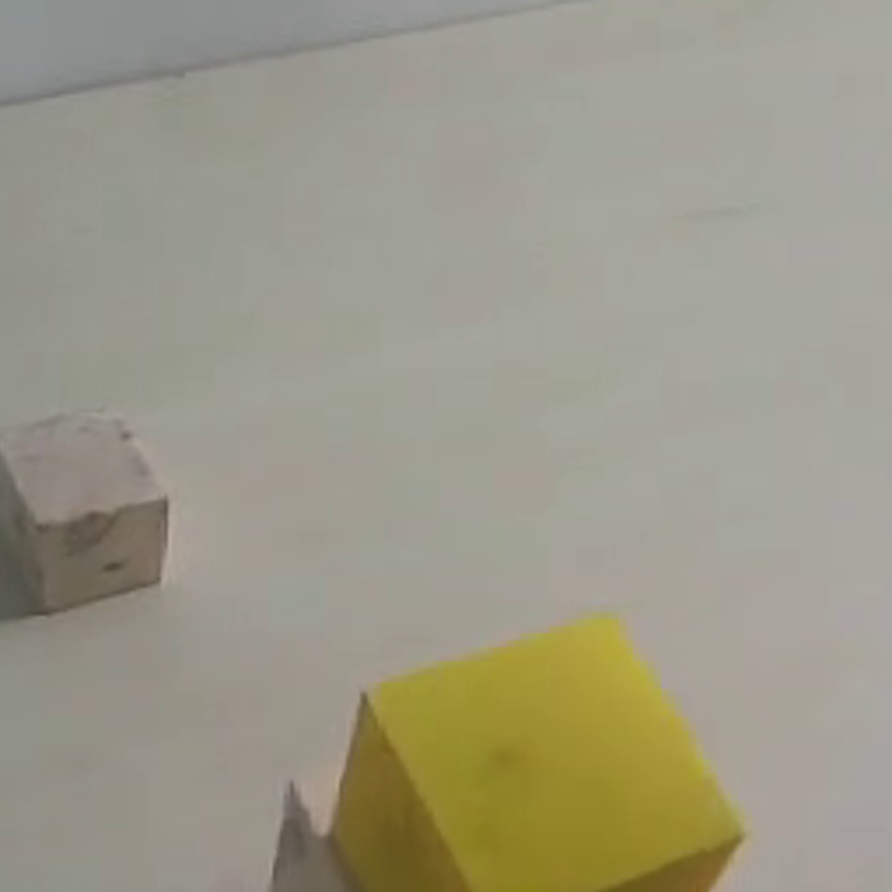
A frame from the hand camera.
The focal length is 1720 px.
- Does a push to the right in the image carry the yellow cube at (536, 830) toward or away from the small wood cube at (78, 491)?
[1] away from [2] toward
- [1] away from
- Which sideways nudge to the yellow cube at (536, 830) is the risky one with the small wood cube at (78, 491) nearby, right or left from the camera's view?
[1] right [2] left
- [2] left
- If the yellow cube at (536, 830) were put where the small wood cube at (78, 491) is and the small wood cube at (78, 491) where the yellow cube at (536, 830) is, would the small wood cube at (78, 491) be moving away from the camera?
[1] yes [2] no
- [2] no
